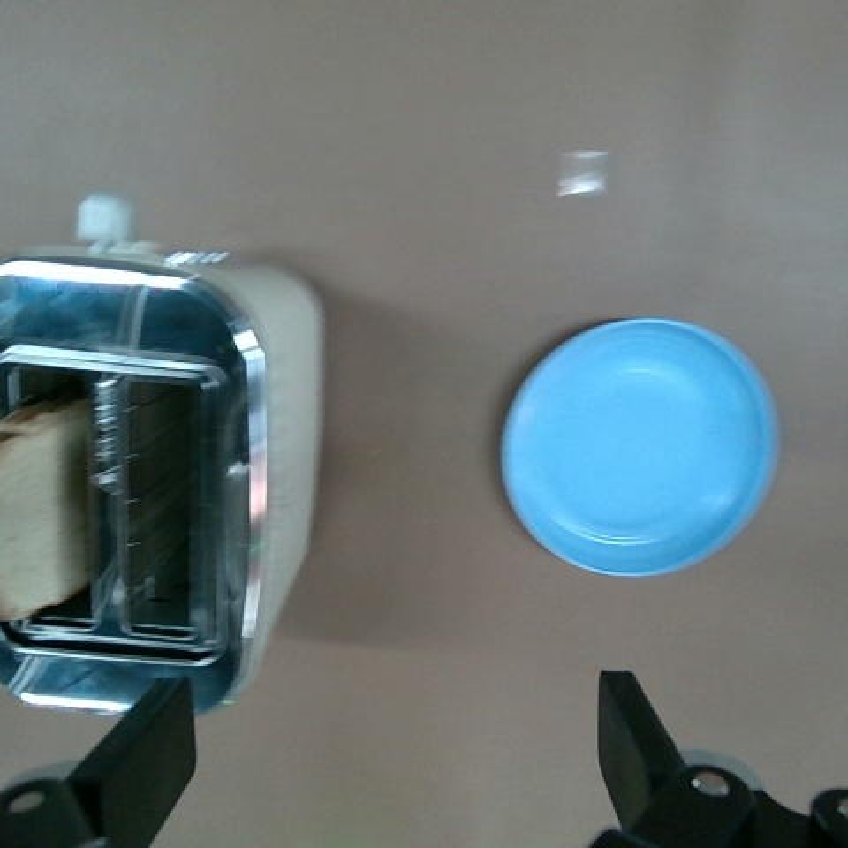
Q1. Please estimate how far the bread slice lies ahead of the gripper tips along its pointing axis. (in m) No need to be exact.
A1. 0.15 metres forward.

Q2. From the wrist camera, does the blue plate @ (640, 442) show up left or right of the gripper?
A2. Going by the photo, right.

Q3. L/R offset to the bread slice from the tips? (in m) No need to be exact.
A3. Looks like 0.19 metres left.

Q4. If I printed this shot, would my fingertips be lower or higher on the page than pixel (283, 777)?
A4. The fingertips are higher in the shot.

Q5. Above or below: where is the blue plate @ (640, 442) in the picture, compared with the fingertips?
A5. The blue plate @ (640, 442) appears above the fingertips in the picture.

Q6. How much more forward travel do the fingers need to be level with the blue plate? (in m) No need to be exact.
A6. It's 0.36 metres.

